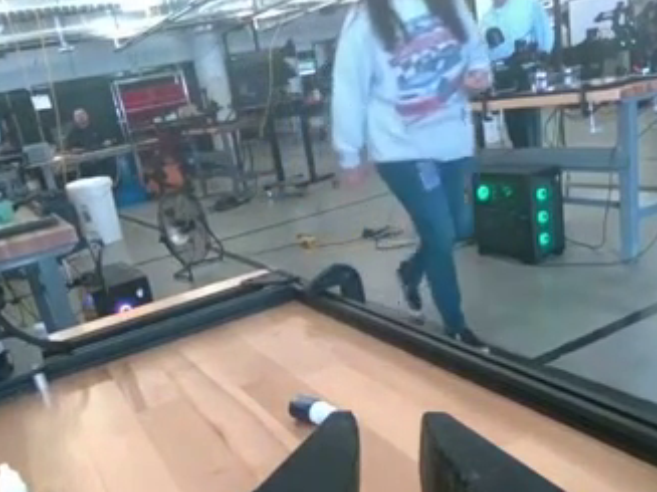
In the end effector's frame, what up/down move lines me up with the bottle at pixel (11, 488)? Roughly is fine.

0.19 metres down

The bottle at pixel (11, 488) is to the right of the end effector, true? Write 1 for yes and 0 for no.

0

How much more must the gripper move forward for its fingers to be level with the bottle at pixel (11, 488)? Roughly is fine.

0.28 metres

